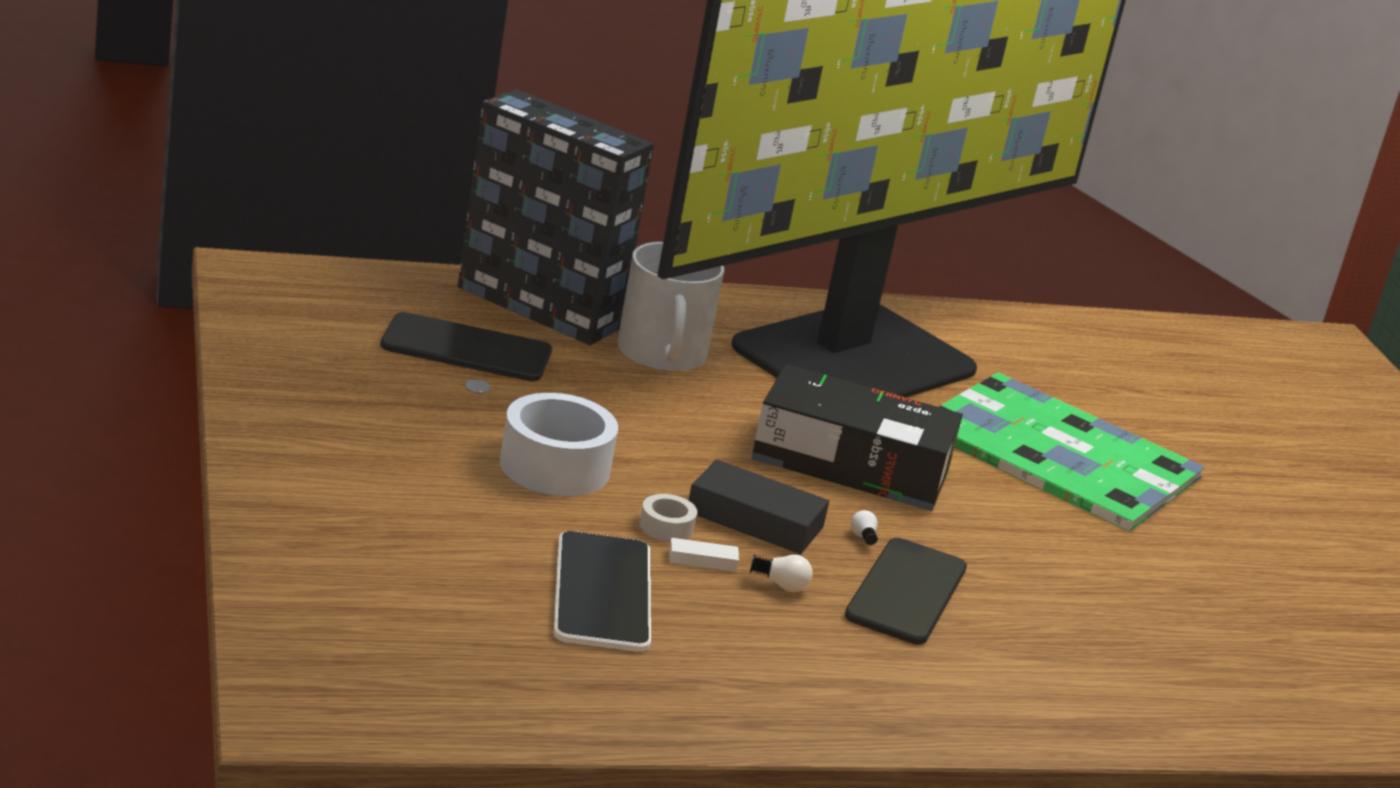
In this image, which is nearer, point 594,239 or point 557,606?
point 557,606

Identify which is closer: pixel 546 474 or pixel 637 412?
pixel 546 474

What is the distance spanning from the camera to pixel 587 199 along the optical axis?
2.227m

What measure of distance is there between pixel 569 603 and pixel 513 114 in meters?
0.588

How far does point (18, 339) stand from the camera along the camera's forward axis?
3796 millimetres

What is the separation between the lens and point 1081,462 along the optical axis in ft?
7.281

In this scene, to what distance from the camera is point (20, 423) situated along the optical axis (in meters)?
3.565

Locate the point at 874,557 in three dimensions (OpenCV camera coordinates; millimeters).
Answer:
(152, 142, 2018)

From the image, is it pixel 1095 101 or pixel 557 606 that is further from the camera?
pixel 1095 101

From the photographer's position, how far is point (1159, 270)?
4910 millimetres

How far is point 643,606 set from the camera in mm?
1870

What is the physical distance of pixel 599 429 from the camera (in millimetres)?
2062

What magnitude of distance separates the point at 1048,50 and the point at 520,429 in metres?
0.712

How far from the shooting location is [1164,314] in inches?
102.33

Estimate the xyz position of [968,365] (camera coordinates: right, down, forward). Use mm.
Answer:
(274, -29, 2370)

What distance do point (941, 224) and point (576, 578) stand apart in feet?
10.298

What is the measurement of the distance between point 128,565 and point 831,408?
150.3 cm
